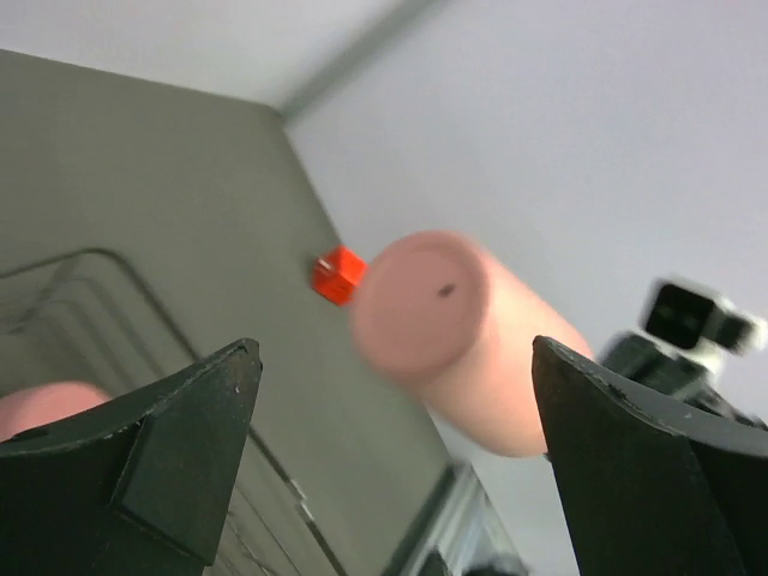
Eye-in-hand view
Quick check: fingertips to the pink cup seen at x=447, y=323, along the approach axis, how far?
Along where the gripper points, the separation between its tips and the pink cup seen at x=447, y=323 is 1.4 cm.
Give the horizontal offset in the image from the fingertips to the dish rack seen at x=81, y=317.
With respect to the gripper tips, the lateral displacement of the dish rack seen at x=81, y=317 is 28.1 cm left.
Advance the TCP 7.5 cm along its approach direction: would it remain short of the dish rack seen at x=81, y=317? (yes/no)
yes
